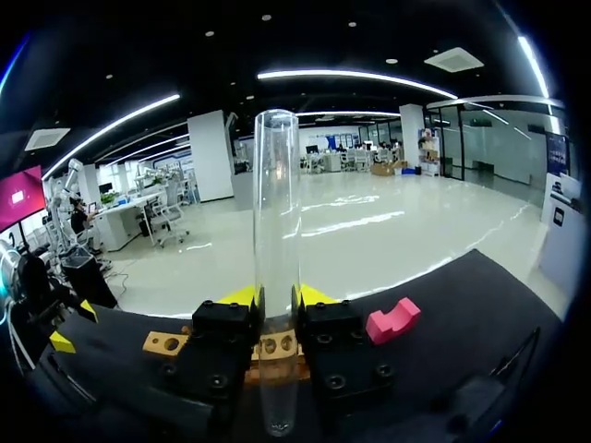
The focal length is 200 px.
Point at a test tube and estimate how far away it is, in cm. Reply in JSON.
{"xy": [275, 185], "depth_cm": 8.8}
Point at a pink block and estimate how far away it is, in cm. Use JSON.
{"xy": [384, 327], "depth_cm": 21.7}
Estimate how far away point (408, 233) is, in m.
2.098
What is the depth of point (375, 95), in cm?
448.6
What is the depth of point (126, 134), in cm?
383.3
